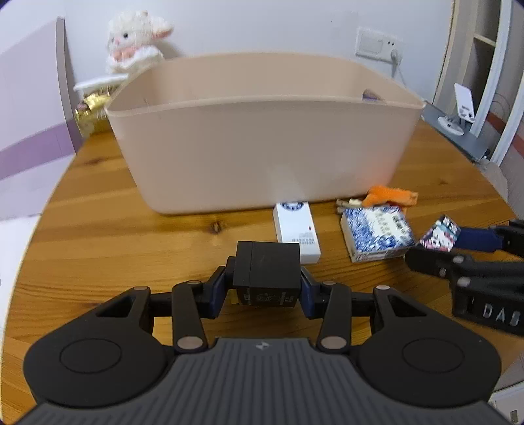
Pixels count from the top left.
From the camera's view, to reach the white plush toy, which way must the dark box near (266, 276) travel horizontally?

left

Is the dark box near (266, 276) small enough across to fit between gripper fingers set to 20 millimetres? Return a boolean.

false

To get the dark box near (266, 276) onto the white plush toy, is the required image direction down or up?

up

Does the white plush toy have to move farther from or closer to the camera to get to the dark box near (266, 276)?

closer

